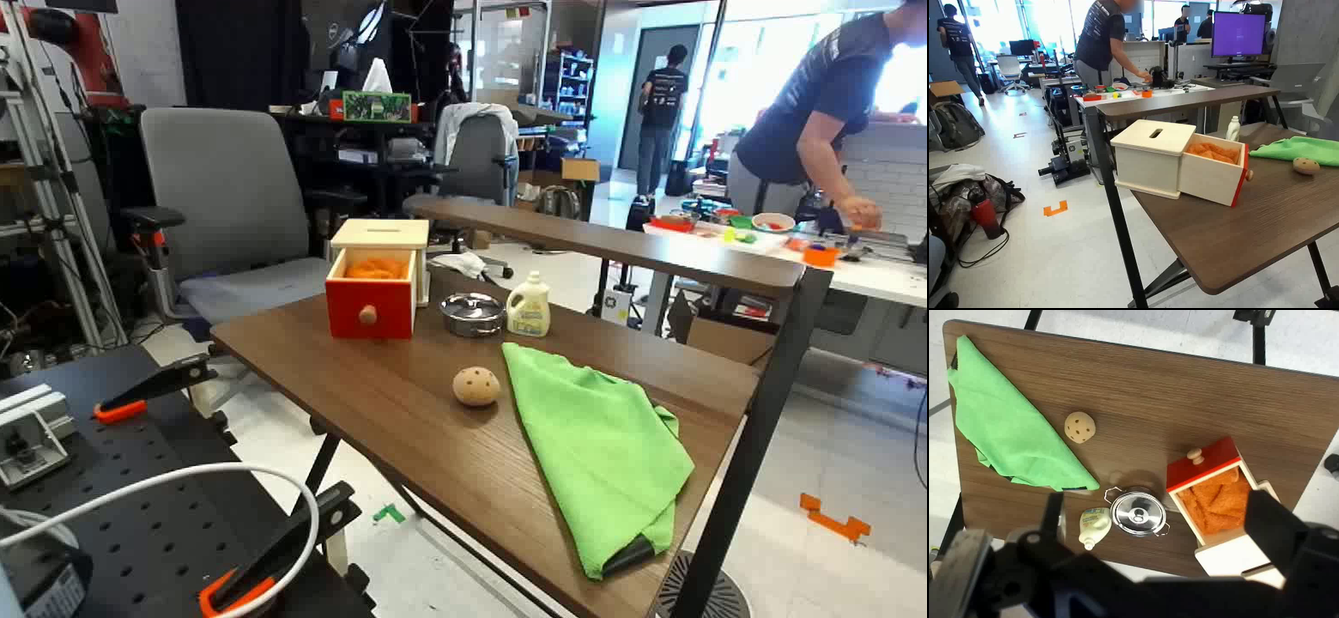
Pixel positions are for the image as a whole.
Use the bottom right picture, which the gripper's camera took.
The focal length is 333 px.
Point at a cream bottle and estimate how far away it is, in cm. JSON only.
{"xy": [1096, 526], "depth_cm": 64.2}
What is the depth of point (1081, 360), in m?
0.526
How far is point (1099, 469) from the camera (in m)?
0.620
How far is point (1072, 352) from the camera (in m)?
0.524
